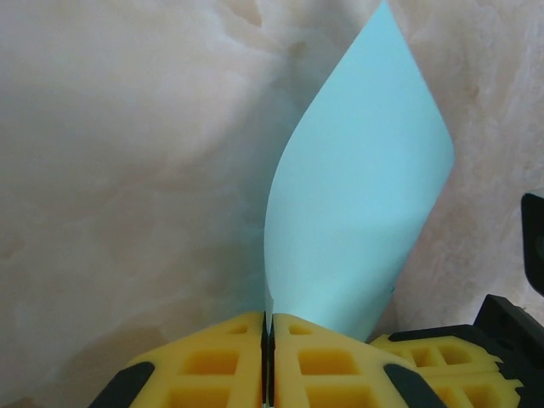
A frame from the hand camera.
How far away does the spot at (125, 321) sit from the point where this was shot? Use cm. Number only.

8.5

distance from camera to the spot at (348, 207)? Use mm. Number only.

118

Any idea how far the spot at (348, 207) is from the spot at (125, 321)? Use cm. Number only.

7.8

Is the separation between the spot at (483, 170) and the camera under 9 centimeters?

nope

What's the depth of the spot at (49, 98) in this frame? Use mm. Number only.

70

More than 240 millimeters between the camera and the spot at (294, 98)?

nope

